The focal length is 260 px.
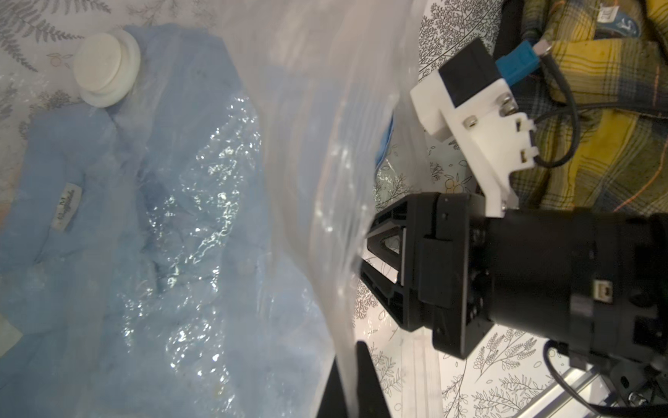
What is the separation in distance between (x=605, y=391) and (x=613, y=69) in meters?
0.260

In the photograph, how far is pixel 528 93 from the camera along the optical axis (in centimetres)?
17.2

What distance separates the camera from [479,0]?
226 millimetres

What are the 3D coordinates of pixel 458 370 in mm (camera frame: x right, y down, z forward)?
(111, 133, 222)

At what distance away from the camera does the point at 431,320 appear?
0.121 m

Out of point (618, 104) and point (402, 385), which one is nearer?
point (618, 104)

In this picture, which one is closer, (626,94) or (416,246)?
(416,246)

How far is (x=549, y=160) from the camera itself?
172mm

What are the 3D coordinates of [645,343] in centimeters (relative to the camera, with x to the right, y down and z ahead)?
(10.5, 4.2, 8.1)

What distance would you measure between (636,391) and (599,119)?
22.9 centimetres

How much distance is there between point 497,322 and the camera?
11.5cm

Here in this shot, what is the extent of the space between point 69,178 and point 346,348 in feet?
0.767

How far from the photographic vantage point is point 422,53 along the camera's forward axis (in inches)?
8.80

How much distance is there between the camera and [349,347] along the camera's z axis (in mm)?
90

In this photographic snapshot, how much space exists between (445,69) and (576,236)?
3.69 inches

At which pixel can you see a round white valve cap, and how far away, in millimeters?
(106,69), 200 millimeters

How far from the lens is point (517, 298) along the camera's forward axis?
0.105 m

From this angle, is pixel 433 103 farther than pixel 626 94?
No

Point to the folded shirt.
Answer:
(97, 225)
